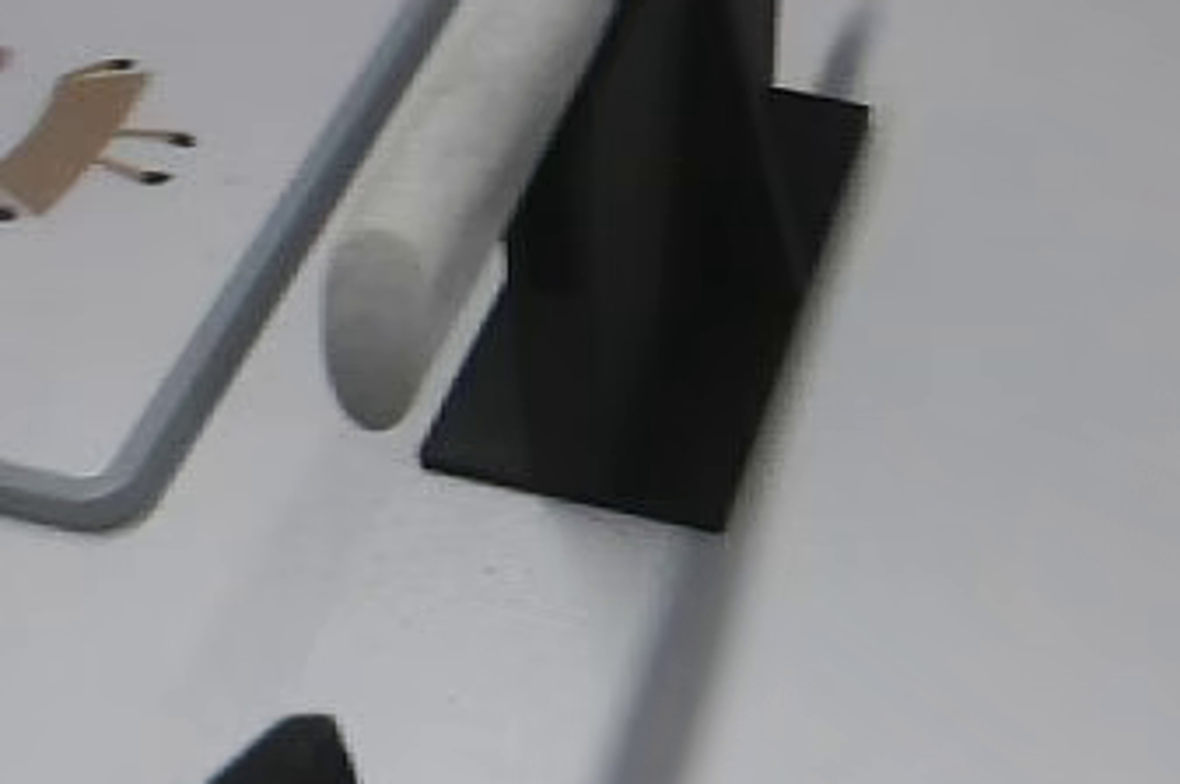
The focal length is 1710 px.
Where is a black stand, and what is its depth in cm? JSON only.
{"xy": [691, 169], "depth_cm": 41.5}
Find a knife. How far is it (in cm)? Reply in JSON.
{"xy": [470, 134], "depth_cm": 28.3}
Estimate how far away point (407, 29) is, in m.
0.510
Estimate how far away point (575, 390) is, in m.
0.393
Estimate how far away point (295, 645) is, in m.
0.393
